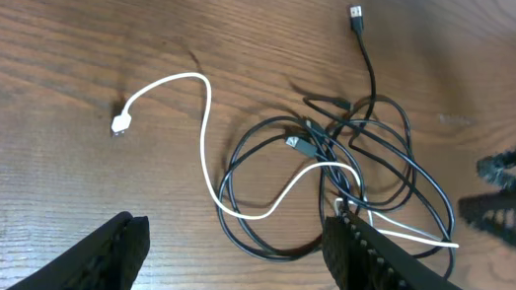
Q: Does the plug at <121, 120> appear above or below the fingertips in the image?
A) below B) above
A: B)
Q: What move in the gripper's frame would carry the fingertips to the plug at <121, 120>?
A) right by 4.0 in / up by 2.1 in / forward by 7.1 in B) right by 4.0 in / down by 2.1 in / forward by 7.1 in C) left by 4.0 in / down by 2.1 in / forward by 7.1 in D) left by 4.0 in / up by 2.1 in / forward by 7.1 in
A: C)
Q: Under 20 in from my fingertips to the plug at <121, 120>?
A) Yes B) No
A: A)
